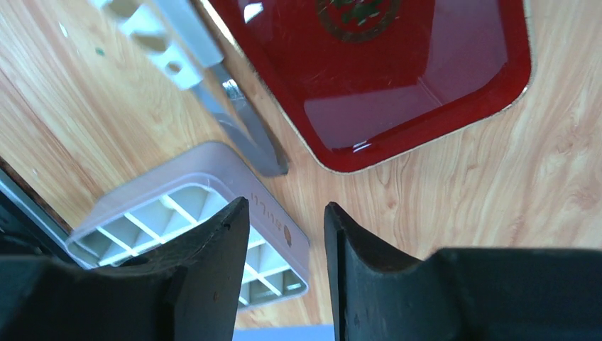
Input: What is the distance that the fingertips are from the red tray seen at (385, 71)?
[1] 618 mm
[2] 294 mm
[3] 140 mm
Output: 3
